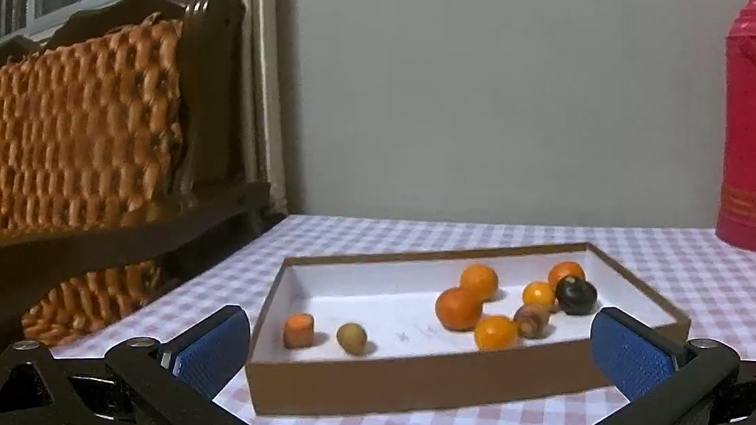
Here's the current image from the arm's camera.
Q: distance from camera to the small brown fruit @ <350, 334>?
A: around 40.7cm
Q: Could you tell me whether the orange @ <458, 309> would fit into a gap 3cm wide?
A: no
Q: distance from camera to the dark round fruit @ <574, 293>?
A: around 46.8cm
Q: Distance of the shallow brown box from the lens?
A: around 32.7cm
